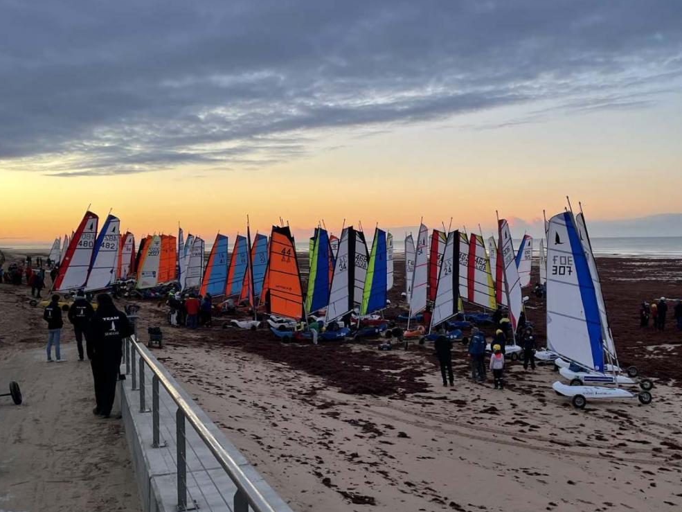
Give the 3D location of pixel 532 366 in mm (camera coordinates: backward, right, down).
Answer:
(-16495, 5912, 3431)

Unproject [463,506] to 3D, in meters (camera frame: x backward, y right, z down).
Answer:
(-7.01, 1.61, 3.29)

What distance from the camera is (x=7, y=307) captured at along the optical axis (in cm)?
2353

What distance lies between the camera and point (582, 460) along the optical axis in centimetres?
904

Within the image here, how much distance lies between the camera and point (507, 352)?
708 inches

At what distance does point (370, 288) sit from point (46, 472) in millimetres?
18771

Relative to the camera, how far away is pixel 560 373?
14.2 m

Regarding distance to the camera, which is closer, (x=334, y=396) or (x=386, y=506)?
(x=386, y=506)

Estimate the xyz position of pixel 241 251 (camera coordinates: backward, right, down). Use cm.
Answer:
(-3229, -606, -25)

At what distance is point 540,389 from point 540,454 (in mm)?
5095

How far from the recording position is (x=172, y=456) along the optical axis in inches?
196

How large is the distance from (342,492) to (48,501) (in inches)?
134

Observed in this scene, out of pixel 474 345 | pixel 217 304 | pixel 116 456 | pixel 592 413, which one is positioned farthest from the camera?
pixel 217 304

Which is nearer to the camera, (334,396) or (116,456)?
(116,456)

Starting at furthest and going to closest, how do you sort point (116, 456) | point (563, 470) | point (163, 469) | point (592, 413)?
point (592, 413) → point (563, 470) → point (116, 456) → point (163, 469)

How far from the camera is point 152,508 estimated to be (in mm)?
4319

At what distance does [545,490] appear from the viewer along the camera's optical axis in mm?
7750

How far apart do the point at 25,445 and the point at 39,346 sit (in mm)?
10031

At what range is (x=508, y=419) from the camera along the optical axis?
11.3 meters

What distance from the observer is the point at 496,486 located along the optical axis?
25.5 ft

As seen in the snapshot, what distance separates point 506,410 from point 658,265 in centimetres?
6451

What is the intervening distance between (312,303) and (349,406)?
13904 mm

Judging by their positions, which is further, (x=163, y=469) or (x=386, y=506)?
(x=386, y=506)
